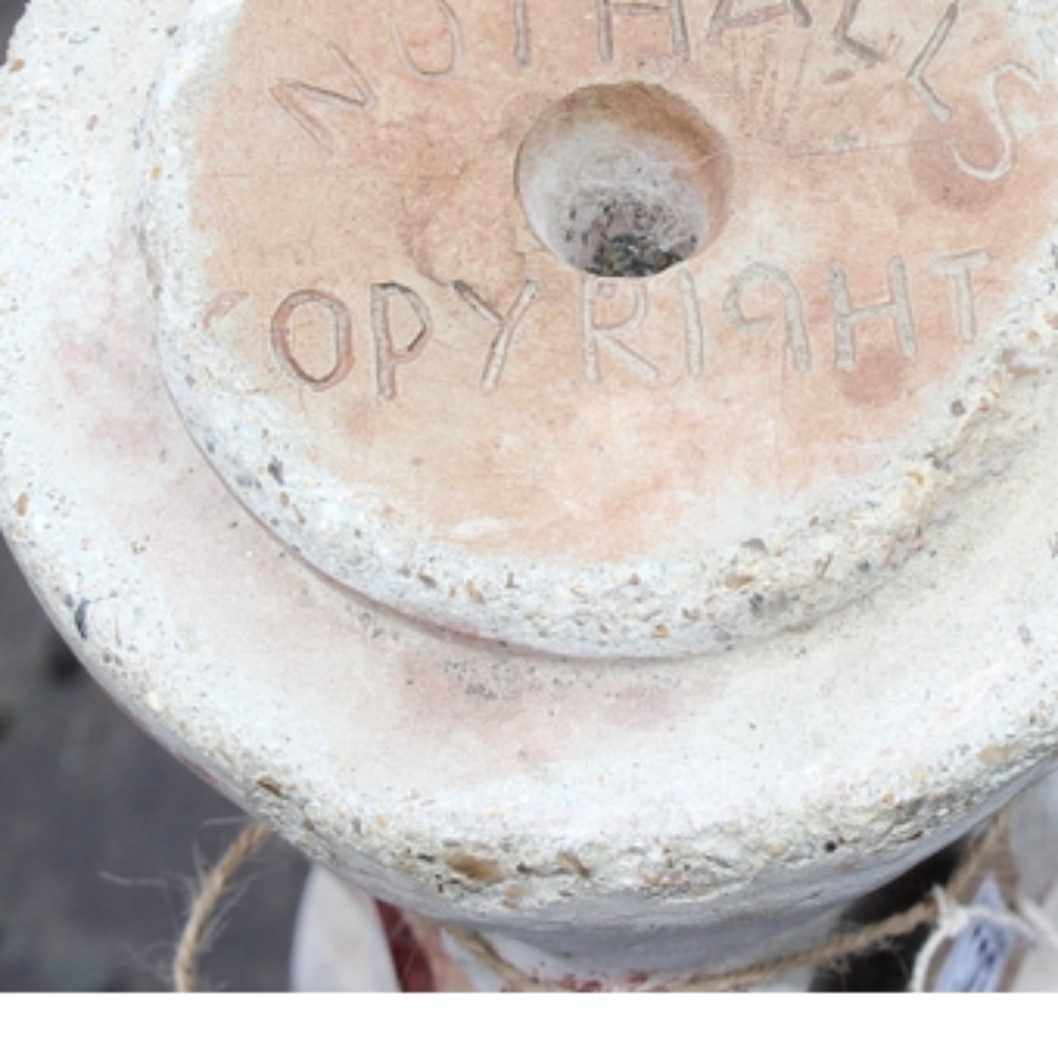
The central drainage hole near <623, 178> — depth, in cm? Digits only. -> 66.4
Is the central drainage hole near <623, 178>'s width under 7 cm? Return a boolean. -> true
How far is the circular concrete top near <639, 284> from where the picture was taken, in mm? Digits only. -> 628
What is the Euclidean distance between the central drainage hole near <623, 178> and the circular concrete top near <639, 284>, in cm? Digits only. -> 4.2
